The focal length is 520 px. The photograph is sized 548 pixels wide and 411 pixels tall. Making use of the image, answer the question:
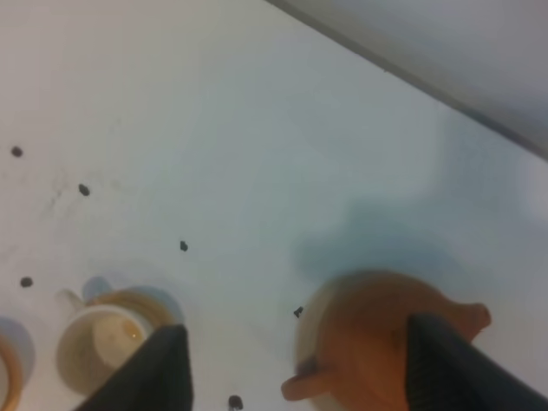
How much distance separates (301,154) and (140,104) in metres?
0.126

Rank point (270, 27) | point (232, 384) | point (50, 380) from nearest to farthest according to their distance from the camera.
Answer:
point (50, 380), point (232, 384), point (270, 27)

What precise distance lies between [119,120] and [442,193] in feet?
0.790

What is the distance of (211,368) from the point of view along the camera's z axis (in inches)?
13.27

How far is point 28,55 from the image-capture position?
0.400 meters

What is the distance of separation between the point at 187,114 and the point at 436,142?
7.26 inches

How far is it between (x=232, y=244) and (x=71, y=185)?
122 millimetres

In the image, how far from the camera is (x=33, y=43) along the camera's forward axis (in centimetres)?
40.3

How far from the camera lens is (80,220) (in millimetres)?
364

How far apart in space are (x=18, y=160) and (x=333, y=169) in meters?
0.226

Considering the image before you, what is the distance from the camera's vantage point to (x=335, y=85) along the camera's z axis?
0.404 metres

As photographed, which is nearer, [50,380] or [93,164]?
[50,380]

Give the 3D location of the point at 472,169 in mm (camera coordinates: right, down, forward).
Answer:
(141, -26, 375)

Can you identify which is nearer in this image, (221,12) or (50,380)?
(50,380)

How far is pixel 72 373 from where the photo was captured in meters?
0.100

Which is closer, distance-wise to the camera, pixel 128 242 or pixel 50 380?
pixel 50 380

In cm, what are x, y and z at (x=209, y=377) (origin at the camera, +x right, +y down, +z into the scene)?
(-4.1, 11.0, 33.5)

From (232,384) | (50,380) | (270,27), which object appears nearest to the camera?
(50,380)

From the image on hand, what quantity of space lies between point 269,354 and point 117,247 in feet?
0.414

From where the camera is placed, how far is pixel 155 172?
1.237ft

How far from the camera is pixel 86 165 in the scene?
37.7 cm

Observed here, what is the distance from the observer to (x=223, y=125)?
391 mm

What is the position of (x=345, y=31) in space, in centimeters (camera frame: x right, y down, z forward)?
(5.9, -14.4, 43.7)
